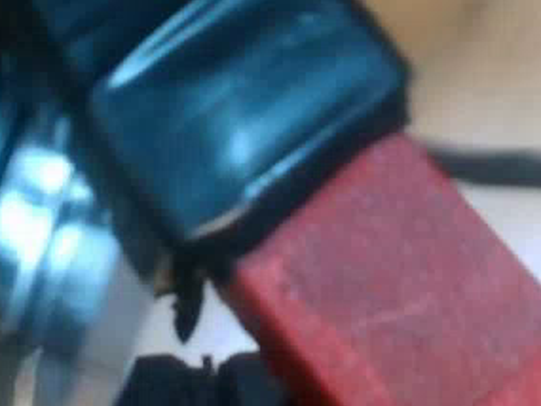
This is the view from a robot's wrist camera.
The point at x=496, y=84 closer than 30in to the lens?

yes

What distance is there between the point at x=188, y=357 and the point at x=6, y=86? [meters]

0.087m

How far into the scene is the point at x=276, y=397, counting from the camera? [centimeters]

10.5cm

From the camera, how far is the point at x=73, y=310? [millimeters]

229mm

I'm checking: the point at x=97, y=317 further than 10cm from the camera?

yes

